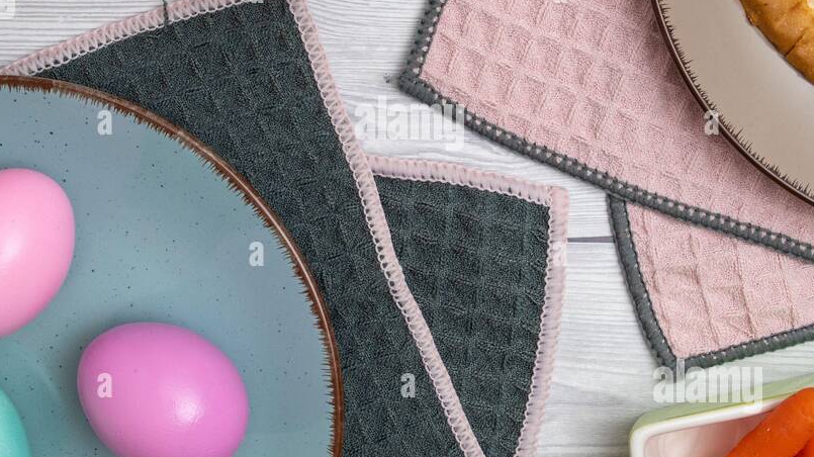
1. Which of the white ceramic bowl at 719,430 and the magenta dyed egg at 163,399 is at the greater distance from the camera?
The white ceramic bowl.
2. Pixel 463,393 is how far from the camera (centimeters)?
47.4 centimetres.
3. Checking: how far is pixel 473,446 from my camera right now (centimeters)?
46.9 centimetres.
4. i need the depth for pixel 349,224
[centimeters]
46.5 centimetres.
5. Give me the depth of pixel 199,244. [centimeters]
43.3 centimetres.
